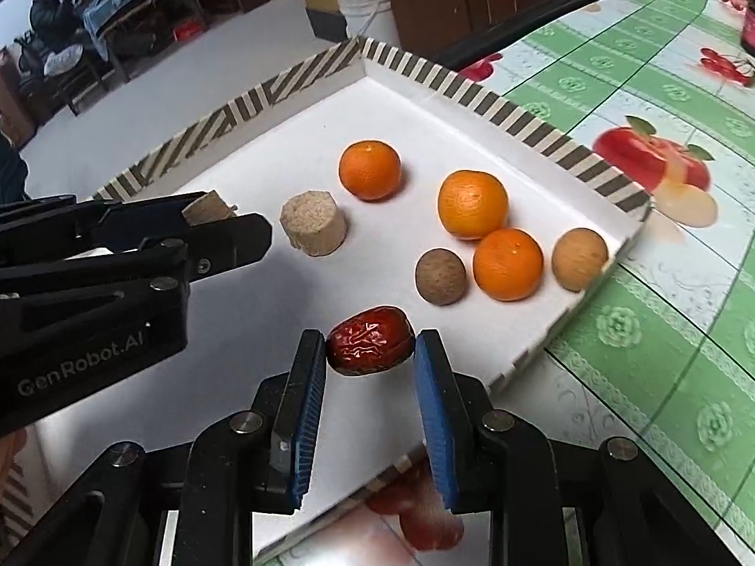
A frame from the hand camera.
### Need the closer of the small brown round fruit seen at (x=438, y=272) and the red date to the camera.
red date

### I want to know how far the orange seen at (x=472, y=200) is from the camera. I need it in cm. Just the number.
17.4

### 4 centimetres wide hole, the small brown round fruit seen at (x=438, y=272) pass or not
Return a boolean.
True

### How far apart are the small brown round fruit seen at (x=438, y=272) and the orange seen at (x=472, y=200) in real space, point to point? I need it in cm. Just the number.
3.5

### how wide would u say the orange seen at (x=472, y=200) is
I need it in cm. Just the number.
3.1

